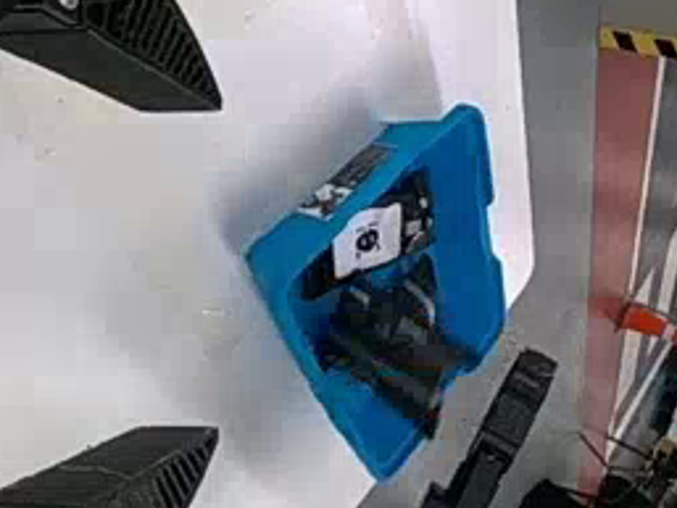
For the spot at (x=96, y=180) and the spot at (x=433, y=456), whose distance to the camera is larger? Ranking the spot at (x=96, y=180) and the spot at (x=433, y=456) by depth, the farther comes out as the spot at (x=433, y=456).
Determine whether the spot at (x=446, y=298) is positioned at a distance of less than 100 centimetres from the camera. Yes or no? yes
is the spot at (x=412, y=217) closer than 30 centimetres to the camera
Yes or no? no
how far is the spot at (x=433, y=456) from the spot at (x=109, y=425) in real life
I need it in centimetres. Between the spot at (x=109, y=425) and the spot at (x=433, y=456), the distance is 246.4 centimetres.
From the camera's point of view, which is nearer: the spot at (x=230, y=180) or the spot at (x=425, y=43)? Measured from the camera, the closer of the spot at (x=230, y=180) and the spot at (x=425, y=43) is the spot at (x=230, y=180).
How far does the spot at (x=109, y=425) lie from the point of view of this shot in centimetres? The spot at (x=109, y=425) appears at a camera distance of 40.2 centimetres.
